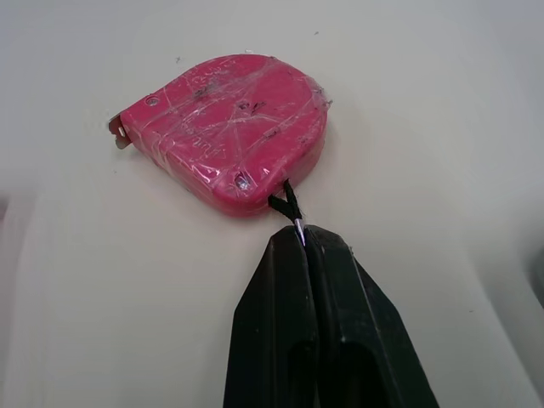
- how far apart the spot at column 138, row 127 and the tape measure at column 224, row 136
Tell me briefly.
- Around 32 mm.
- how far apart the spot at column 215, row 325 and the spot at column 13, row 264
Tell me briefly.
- Around 76 mm.
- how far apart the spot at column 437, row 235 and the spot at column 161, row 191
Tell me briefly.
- Around 96 mm.
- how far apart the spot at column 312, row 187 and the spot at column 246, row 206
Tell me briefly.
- Around 31 mm.
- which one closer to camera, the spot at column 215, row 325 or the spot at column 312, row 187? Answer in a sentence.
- The spot at column 215, row 325 is nearer.
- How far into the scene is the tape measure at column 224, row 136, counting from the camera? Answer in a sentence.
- The depth is 108 mm.
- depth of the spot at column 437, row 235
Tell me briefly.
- Looks like 104 mm.
